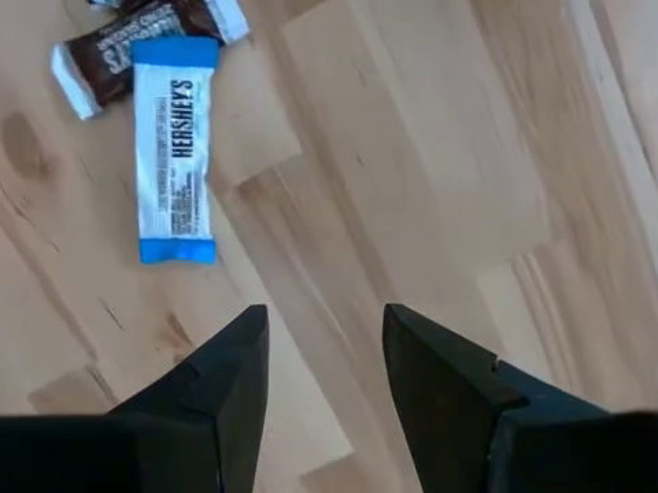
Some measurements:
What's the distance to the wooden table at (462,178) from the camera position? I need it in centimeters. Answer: 19.7 cm
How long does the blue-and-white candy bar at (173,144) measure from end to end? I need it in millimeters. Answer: 91 mm
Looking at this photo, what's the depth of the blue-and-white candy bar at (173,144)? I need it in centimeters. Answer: 18.0 cm
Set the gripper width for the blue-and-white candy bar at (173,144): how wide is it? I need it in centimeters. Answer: 2.8 cm
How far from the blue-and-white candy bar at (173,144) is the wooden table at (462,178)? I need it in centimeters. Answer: 12.6 cm
